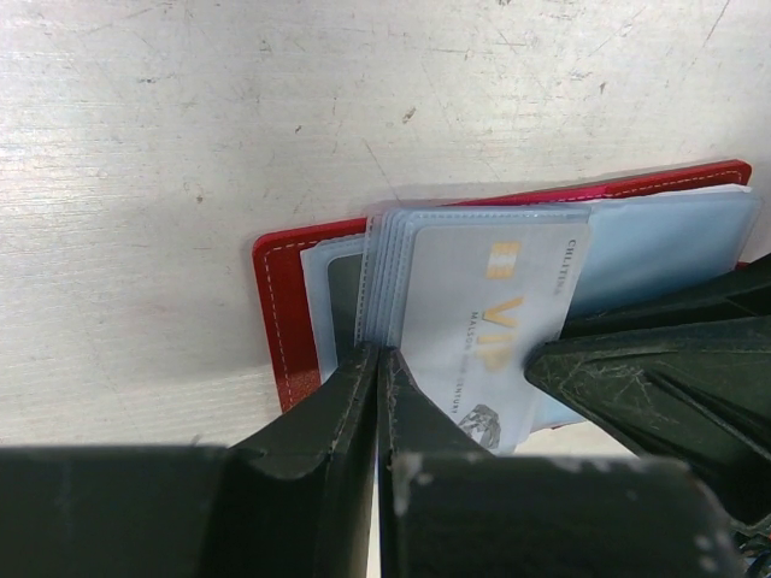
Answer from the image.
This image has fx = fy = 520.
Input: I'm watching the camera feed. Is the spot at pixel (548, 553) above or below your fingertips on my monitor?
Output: below
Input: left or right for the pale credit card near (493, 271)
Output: right
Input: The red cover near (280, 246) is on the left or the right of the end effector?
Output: left
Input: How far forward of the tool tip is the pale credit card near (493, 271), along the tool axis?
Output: 1.7 centimetres
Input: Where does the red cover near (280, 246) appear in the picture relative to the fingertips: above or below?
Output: above
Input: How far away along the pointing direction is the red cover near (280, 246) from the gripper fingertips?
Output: 1.1 centimetres
